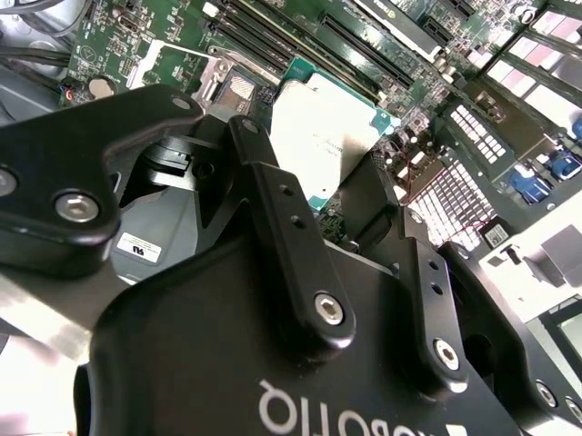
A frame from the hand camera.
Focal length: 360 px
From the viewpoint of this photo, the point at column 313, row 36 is 278 mm away.
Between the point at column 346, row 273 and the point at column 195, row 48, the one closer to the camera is the point at column 346, row 273.
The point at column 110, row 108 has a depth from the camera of 87 mm.
